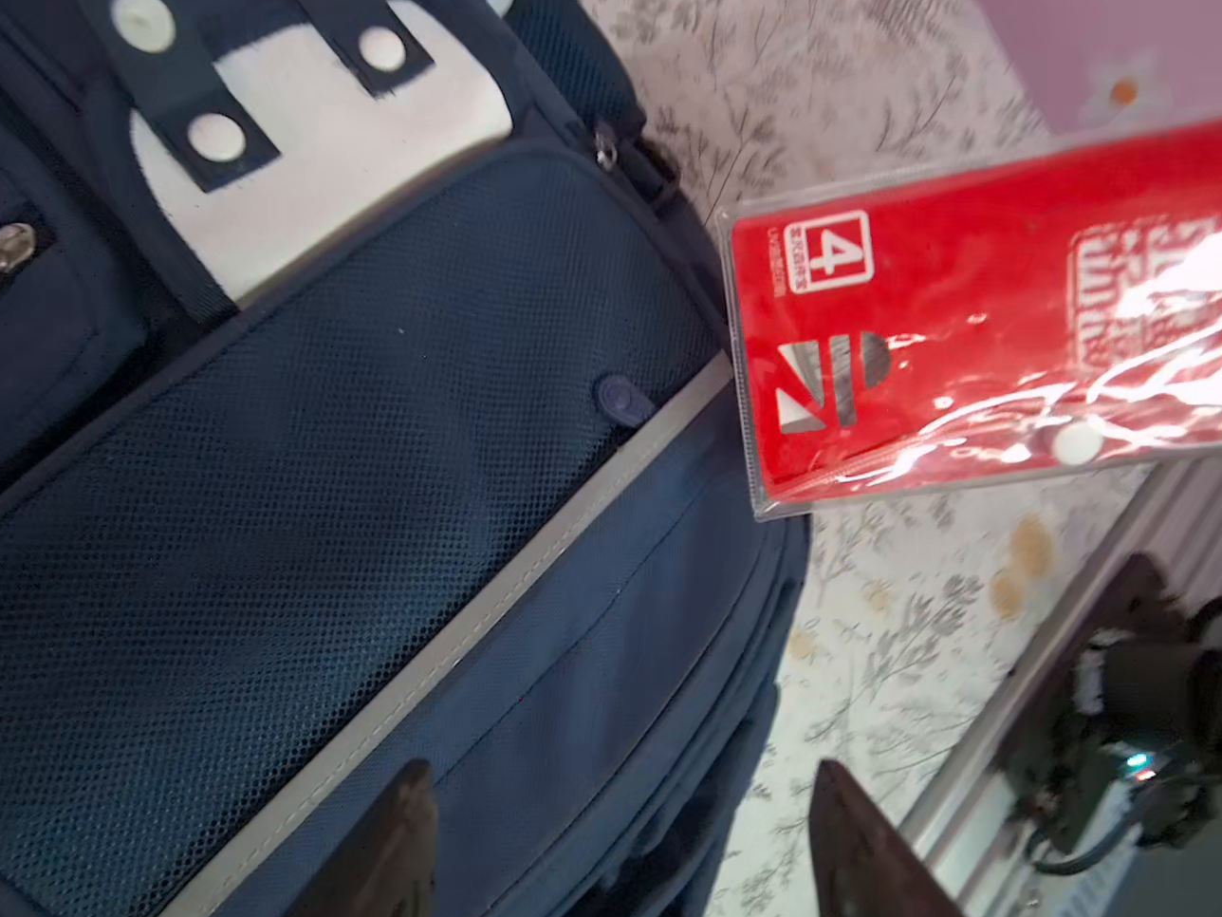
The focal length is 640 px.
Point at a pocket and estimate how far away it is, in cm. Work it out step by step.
Position in the image: (162, 621)
Edge pixels: (156, 379), (422, 645)
Span in pixels = sqrt((422 - 156)^2 + (645 - 379)^2) = 376 px
True span: about 10.0 cm
Distance from the camera = focal length * true span / span in pixels = 640 * 10.0 / 376 = 17.0 cm
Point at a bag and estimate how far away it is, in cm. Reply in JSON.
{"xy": [245, 482], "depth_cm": 18.0}
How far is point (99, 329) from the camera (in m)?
0.173
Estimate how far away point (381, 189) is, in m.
0.204
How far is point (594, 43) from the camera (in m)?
0.288
